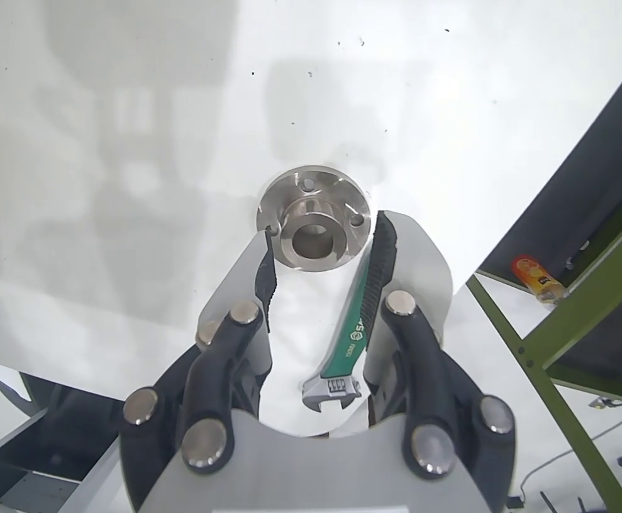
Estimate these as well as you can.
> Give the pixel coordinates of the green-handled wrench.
column 346, row 346
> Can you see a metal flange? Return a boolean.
true
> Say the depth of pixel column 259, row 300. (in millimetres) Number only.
96
